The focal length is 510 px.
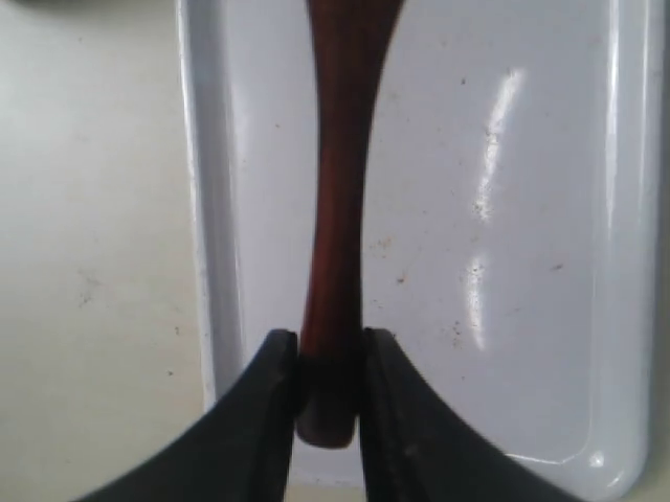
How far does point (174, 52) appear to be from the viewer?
244 millimetres

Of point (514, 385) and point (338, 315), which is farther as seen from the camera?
point (514, 385)

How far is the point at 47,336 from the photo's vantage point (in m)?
0.278

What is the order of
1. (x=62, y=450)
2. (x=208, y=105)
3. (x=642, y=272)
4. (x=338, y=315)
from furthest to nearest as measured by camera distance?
(x=62, y=450) → (x=208, y=105) → (x=642, y=272) → (x=338, y=315)

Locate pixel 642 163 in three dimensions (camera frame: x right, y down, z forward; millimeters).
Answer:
(121, -26, 204)

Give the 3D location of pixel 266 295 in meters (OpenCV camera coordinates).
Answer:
(-0.032, 0.032, 0.249)

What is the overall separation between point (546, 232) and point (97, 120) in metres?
0.217

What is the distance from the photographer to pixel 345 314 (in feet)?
0.334

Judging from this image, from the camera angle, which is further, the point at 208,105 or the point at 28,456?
the point at 28,456

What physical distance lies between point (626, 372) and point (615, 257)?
0.049m

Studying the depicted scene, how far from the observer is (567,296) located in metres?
0.220

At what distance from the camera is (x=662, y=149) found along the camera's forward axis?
8.12 inches

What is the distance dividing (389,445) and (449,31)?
0.186m

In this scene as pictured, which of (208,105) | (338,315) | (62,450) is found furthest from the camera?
(62,450)

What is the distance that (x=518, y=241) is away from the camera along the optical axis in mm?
221

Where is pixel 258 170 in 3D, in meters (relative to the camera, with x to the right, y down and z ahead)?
(-0.036, -0.027, 0.242)

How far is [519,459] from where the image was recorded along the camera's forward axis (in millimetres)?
233

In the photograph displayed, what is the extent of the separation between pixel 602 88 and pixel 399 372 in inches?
6.70

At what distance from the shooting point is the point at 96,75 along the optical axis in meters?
0.253

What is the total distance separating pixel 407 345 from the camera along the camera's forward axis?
0.237 metres

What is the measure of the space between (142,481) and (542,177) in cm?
19.7

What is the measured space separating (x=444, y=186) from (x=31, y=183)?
208mm
